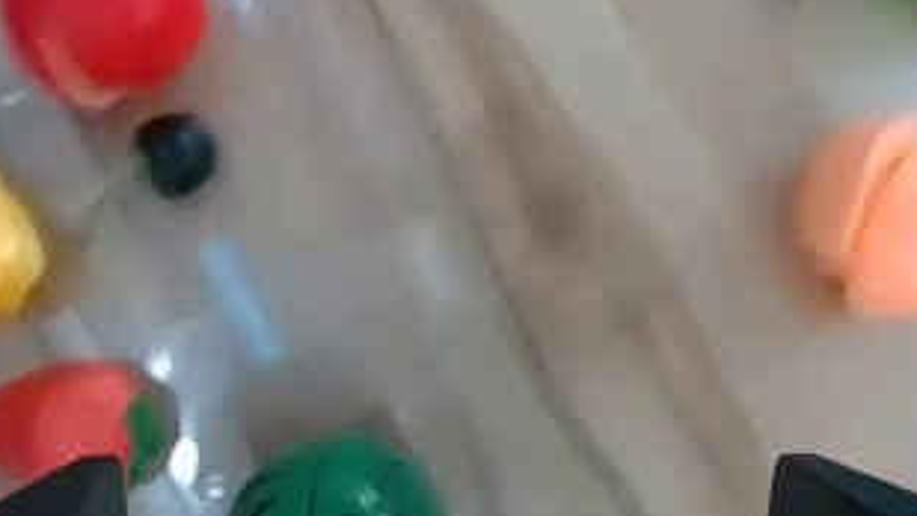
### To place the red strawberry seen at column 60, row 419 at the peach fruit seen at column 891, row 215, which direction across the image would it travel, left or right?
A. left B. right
B

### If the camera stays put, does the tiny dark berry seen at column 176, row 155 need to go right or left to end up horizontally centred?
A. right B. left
A

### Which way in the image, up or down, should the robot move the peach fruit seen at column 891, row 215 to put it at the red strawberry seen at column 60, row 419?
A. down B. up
A

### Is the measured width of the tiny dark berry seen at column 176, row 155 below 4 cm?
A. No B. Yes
B

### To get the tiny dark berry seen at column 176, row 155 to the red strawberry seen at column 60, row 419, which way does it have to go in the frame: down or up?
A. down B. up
A

